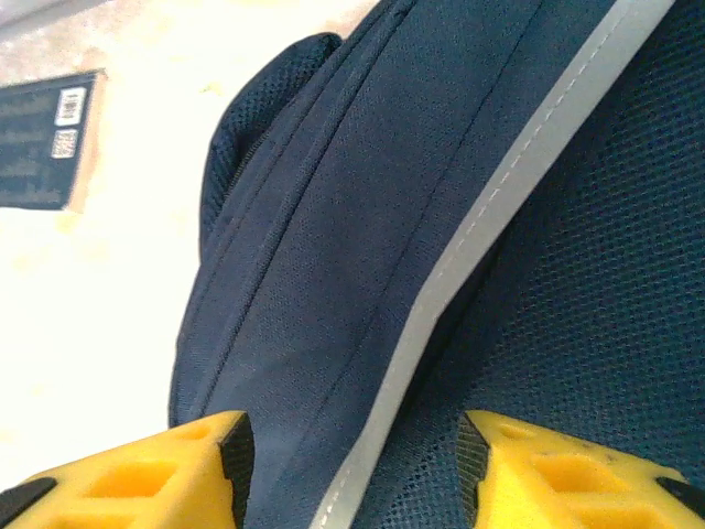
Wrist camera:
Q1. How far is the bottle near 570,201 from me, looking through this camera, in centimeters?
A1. No bottle in view, so I can't say.

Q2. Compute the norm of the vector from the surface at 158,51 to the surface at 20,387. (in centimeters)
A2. ~31.5 centimetres

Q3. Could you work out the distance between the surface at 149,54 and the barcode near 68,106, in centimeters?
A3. Roughly 9.1 centimetres.

